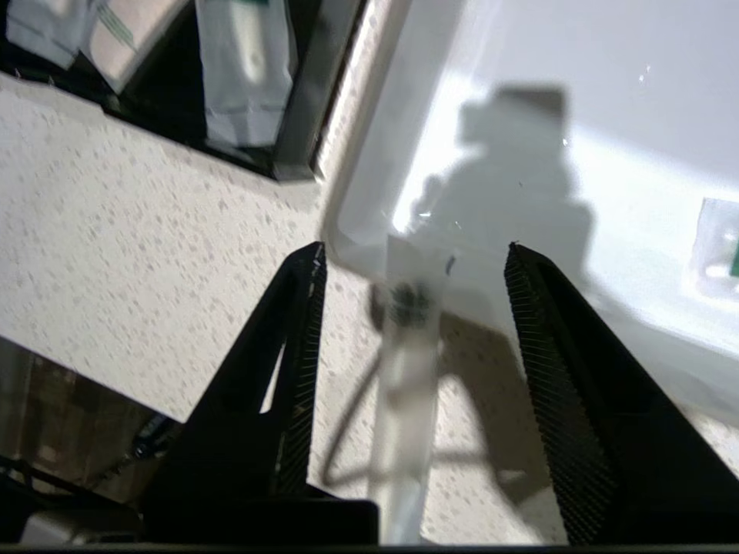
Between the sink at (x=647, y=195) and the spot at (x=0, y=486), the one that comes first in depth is the sink at (x=647, y=195).
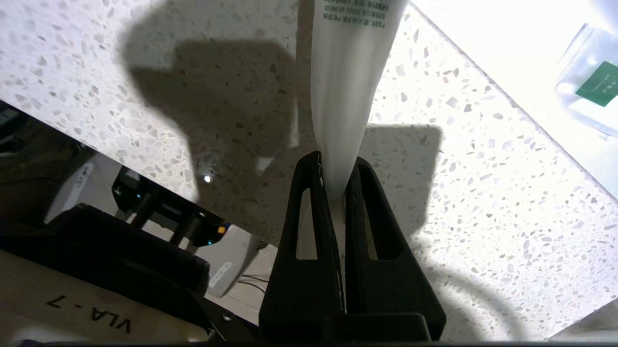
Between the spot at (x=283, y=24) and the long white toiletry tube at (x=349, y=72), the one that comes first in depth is the long white toiletry tube at (x=349, y=72).
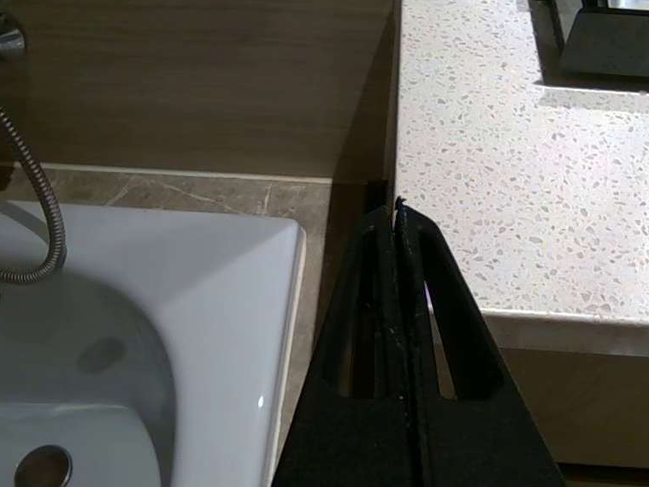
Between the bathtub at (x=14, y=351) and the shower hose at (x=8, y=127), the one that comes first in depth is the shower hose.
